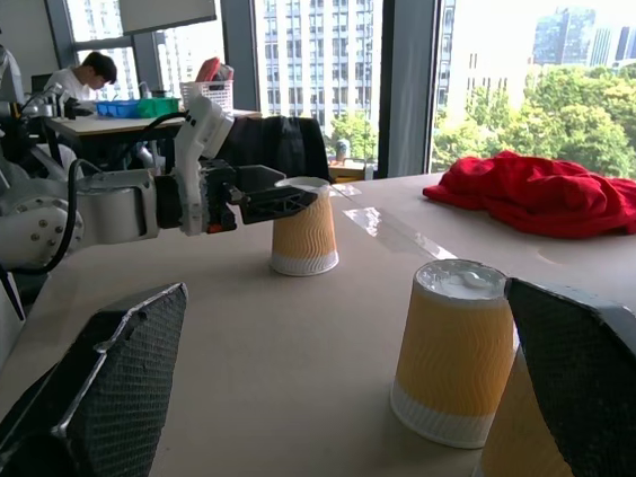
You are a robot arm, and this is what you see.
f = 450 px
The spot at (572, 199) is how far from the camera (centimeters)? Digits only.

54.3

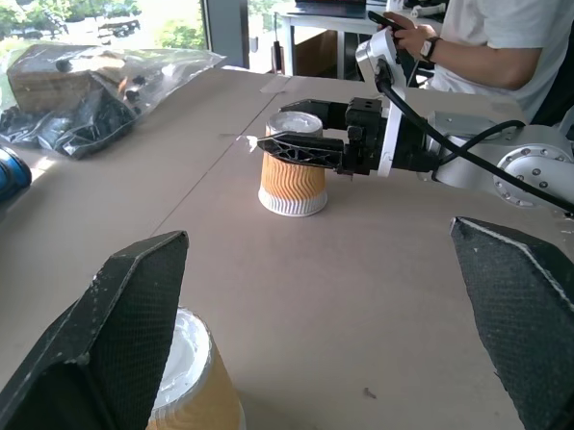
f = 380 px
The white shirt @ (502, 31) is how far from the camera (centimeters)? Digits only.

86.3

